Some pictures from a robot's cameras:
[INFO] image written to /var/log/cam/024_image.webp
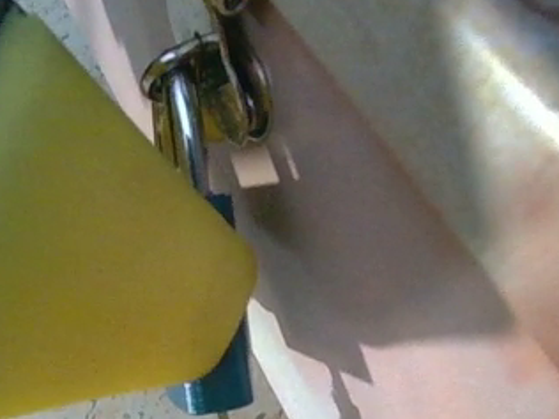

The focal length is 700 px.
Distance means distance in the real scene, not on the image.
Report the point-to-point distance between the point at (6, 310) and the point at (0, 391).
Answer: 0.3 inches.
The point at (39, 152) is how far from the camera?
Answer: 1.9 inches.
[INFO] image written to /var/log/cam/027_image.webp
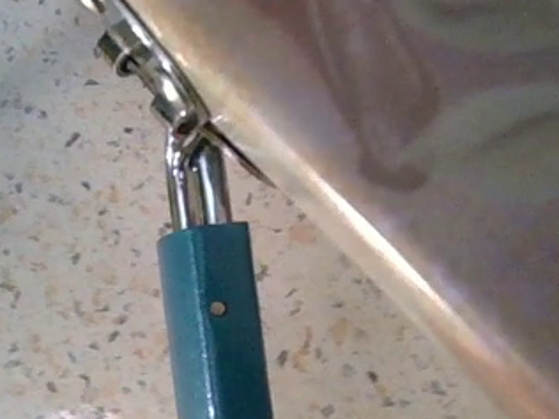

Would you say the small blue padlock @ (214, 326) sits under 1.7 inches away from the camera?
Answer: Nope.
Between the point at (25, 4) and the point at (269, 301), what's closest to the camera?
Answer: The point at (269, 301).
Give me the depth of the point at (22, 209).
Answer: 6.4 inches.
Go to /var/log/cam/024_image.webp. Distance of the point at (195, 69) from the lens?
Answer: 3.6 inches.
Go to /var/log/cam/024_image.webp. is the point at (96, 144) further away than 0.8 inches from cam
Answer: Yep.
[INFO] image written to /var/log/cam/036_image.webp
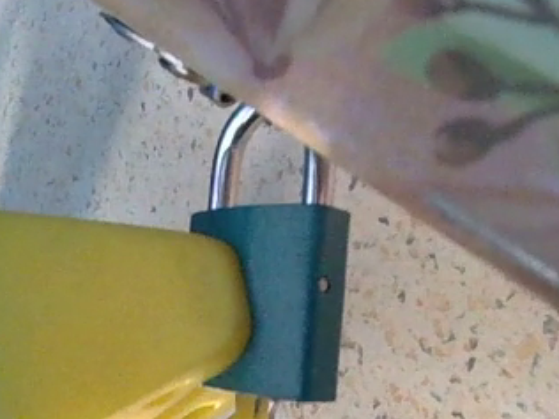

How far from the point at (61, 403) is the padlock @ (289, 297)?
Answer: 1.2 inches.
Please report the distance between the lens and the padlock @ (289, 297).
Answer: 3.4 inches.
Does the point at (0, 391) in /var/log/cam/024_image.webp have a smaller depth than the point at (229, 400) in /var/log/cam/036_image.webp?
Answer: Yep.
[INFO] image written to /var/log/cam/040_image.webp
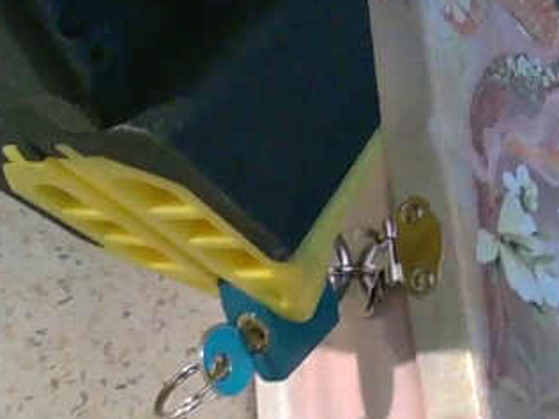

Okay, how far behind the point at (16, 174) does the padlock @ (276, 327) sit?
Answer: 1.1 inches.
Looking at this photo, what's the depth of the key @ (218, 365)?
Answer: 5.4 inches.
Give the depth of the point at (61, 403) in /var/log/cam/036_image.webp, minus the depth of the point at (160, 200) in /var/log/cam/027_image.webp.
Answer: -2.9 inches.
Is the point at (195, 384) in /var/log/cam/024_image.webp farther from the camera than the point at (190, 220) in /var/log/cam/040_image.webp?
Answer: Nope.
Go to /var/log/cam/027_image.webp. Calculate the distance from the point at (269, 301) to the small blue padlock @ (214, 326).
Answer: 2.2 inches.
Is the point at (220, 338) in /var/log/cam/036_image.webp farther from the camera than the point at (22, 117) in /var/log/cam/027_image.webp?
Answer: Nope.
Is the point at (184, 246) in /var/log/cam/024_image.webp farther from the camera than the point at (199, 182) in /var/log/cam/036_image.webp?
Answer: Nope.
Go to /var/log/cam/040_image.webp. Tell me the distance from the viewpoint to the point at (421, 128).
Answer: 6.7 inches.
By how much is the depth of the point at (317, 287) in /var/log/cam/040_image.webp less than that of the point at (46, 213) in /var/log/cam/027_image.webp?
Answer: 1.0 inches.
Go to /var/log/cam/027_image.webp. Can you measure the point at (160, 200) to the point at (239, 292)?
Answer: 2.8 inches.
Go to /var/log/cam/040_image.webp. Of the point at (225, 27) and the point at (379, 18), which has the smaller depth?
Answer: The point at (225, 27).
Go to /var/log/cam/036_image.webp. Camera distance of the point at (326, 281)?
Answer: 3.5 inches.
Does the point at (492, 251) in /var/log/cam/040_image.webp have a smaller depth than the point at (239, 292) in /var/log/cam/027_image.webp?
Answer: Nope.
